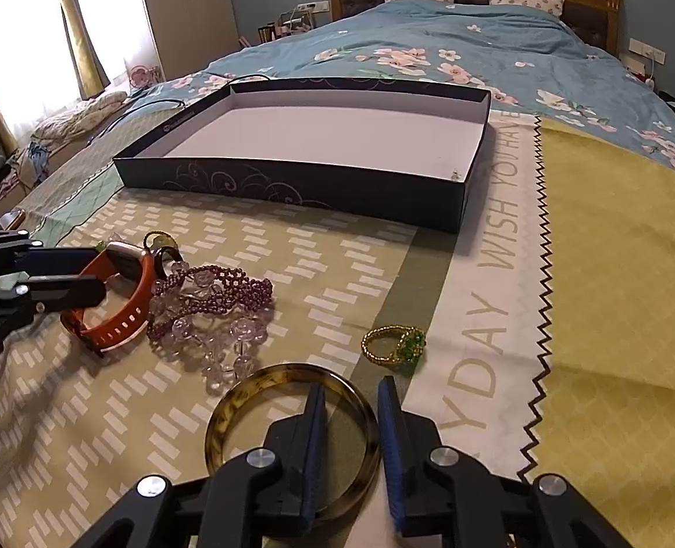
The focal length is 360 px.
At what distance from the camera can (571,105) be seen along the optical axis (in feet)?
2.042

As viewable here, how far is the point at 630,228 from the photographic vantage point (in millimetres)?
174

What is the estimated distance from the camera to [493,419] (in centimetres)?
11.2

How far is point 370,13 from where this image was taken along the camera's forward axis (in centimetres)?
155.8

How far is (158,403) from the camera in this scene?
13.3cm

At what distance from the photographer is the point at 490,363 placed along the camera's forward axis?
0.128 m

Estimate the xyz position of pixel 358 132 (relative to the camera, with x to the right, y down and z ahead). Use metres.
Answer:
(0.017, -0.122, 0.290)

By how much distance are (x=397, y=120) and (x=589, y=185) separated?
0.175 metres

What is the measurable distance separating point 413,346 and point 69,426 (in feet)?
0.542

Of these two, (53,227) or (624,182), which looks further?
(53,227)

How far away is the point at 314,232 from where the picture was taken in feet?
0.656

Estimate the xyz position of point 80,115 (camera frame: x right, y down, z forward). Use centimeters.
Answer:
(-158.1, -101.6, 162.2)

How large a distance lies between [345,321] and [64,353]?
0.534 ft

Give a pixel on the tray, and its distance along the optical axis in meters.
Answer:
(300, 186), 0.208 meters

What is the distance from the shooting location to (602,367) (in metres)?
0.116

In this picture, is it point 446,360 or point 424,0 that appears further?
point 424,0

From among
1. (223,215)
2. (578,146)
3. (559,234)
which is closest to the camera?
(559,234)

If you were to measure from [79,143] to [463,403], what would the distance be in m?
2.389
